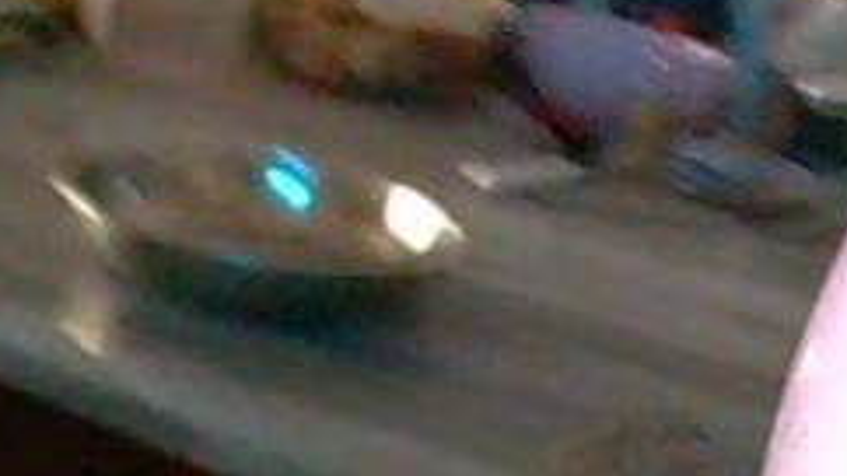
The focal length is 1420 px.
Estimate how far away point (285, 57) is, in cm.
84.8
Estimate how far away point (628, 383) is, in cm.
52.2
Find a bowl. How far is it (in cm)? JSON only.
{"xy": [596, 64], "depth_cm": 89.7}
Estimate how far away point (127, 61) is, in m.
0.815
